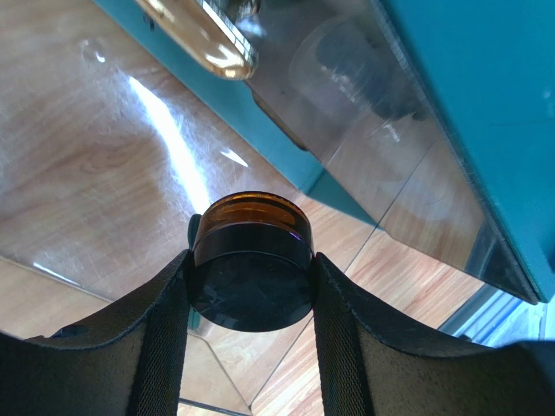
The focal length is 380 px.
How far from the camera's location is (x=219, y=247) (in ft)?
0.409

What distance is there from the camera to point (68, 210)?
192mm

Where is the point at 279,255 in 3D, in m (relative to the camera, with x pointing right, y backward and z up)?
(0.000, -0.124, -0.016)

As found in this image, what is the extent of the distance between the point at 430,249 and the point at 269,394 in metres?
0.219

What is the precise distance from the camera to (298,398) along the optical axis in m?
0.352

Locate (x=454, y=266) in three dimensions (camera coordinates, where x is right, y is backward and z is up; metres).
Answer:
(0.083, -0.180, -0.028)

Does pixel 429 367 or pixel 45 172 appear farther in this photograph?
pixel 45 172

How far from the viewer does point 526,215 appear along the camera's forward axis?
4.90 inches

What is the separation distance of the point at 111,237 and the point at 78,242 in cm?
1.8

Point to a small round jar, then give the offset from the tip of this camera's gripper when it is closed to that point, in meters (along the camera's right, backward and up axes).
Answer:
(253,299), offset (0.001, 0.017, -0.012)

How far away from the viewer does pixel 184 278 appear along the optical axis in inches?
4.65

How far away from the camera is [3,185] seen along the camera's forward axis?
0.564ft

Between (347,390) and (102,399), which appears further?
(347,390)

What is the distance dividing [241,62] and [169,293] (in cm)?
6.2

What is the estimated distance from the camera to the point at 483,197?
0.111 meters

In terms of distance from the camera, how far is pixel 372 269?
0.354 meters

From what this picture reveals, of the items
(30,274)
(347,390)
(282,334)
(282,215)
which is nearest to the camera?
(347,390)

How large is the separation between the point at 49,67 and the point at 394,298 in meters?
0.353
